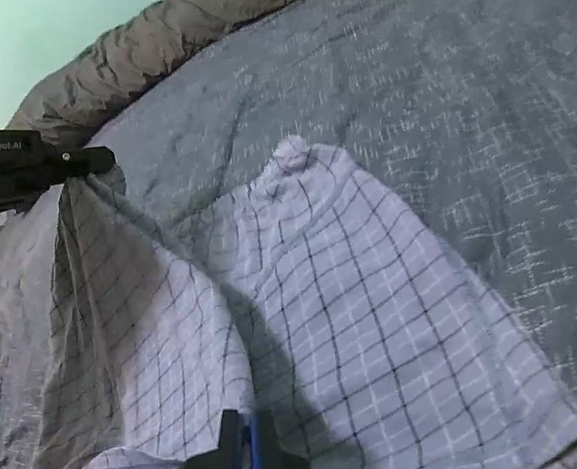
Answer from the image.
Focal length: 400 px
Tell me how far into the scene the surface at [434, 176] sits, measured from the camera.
about 7.7 in

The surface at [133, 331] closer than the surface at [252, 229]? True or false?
true

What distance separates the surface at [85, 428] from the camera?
about 7.1 in

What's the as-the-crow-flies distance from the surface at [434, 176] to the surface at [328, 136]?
about 3.9 in

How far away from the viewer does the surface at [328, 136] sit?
about 10.8 in

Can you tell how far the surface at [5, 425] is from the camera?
about 11.6 in

